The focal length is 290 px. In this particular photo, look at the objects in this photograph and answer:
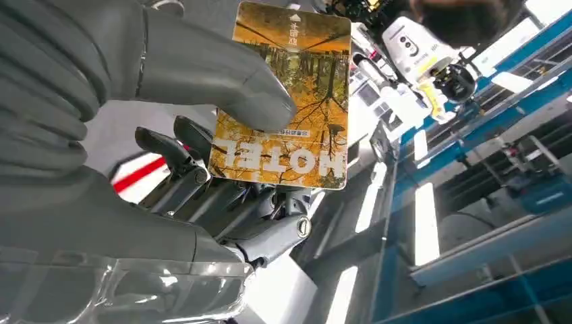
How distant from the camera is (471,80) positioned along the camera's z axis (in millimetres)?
1586

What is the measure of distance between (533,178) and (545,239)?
0.36 meters

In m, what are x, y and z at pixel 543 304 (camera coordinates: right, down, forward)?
(1.278, 0.696, 1.441)

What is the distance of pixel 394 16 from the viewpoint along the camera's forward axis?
62.01 inches

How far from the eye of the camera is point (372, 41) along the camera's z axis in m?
1.66

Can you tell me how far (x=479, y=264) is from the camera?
69.15 inches

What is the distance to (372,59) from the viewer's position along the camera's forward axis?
5.767ft

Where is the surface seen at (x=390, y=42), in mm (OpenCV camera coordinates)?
(554, -643, 1538)

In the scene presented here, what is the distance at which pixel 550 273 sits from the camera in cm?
145.9

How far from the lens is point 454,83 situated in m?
1.59

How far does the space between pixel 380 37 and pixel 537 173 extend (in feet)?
3.53

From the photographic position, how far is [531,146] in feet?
4.92

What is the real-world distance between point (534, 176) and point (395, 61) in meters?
0.92

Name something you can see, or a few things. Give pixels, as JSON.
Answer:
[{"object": "hotel key card", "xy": [313, 104]}]
